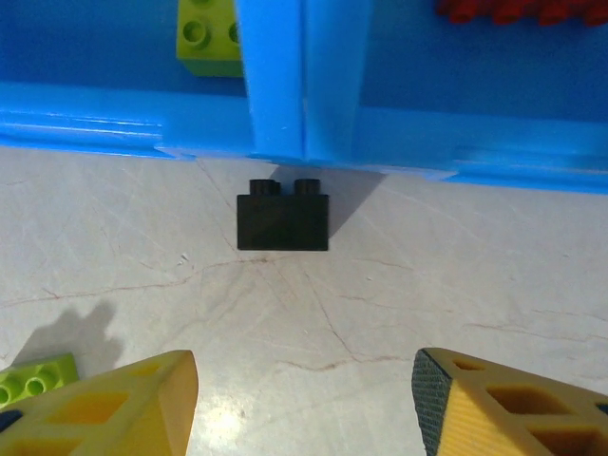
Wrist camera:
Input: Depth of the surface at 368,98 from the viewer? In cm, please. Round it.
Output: I'd say 15 cm.
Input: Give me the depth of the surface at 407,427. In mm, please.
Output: About 160 mm from the camera.
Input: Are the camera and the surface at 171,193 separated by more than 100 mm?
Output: Yes
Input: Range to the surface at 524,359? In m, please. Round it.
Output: Somewhere near 0.15 m.
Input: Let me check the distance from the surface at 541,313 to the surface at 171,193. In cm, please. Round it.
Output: Close to 16 cm.
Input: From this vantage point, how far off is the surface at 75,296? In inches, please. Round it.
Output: Roughly 7 in.
